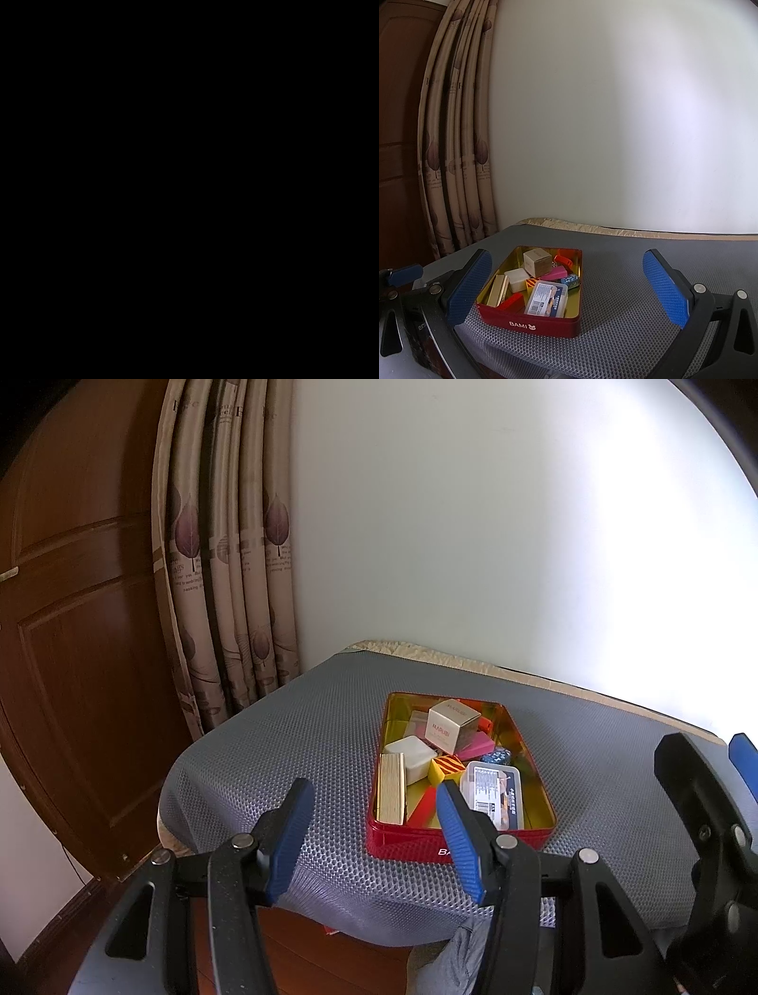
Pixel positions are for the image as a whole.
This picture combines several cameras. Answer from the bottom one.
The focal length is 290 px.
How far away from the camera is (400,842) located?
22.6 centimetres

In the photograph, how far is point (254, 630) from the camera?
0.78 meters

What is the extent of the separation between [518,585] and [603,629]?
24.3 centimetres

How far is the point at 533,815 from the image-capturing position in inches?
9.74

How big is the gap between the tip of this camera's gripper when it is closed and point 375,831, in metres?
0.12

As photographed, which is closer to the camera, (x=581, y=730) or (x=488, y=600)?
(x=581, y=730)

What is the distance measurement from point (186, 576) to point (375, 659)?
0.51 metres

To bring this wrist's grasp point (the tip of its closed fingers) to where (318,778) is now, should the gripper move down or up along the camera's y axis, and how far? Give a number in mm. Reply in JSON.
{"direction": "down", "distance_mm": 53}

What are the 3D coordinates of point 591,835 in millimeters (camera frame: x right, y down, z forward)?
(258, 154, 246)

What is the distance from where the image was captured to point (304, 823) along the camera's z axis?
9.9 cm

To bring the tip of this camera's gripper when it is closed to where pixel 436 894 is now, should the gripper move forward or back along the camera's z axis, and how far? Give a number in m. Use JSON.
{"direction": "forward", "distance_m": 0.084}

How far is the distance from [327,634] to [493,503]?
0.60 meters

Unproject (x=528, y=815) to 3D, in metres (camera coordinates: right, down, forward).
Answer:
(0.160, 0.114, 0.256)

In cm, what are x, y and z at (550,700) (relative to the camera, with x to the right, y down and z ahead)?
(36.7, -0.8, 52.6)

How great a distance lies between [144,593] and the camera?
1.760ft

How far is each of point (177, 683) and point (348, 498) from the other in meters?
0.68

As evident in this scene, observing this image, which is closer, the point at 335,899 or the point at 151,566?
the point at 335,899

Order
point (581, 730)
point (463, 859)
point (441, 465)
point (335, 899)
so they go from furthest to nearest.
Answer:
point (441, 465) → point (581, 730) → point (335, 899) → point (463, 859)

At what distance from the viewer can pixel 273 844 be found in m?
0.07

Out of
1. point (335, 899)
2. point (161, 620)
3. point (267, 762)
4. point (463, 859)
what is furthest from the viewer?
point (161, 620)

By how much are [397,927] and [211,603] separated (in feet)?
2.59

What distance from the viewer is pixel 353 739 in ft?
1.34

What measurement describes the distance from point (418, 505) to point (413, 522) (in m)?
0.05

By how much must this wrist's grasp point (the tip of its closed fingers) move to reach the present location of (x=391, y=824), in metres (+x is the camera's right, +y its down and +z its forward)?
(0.014, 0.061, 0.088)

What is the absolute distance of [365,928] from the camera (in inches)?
12.39

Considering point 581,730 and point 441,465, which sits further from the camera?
point 441,465

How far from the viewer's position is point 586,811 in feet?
0.91
